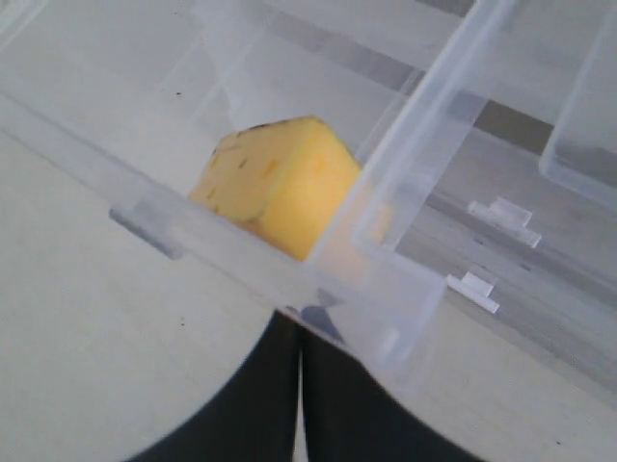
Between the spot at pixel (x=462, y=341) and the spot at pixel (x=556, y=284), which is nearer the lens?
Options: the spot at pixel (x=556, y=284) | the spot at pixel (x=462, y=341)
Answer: the spot at pixel (x=556, y=284)
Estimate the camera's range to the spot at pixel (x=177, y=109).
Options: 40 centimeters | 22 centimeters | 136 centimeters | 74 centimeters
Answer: 40 centimeters
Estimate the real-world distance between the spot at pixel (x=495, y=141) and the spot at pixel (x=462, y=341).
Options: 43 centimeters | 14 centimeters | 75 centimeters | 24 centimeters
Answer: 14 centimeters
